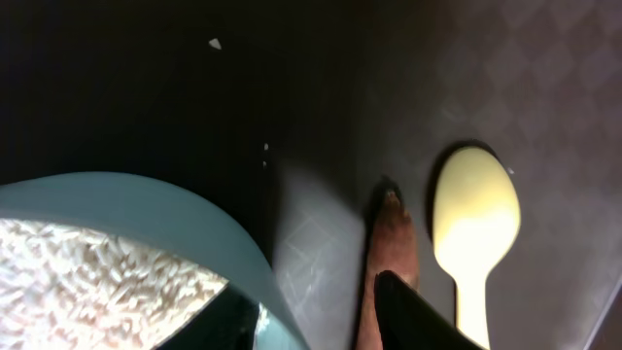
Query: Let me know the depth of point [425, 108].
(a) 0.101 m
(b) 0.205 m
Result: a
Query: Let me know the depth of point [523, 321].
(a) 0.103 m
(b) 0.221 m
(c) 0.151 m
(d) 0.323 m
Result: c
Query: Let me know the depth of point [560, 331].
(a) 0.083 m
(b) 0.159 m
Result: b
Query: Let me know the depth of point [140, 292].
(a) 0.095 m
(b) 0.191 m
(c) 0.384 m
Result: a
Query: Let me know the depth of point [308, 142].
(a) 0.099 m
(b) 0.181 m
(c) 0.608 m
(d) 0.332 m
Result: a
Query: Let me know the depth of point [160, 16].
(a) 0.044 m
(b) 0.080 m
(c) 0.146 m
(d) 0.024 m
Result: b
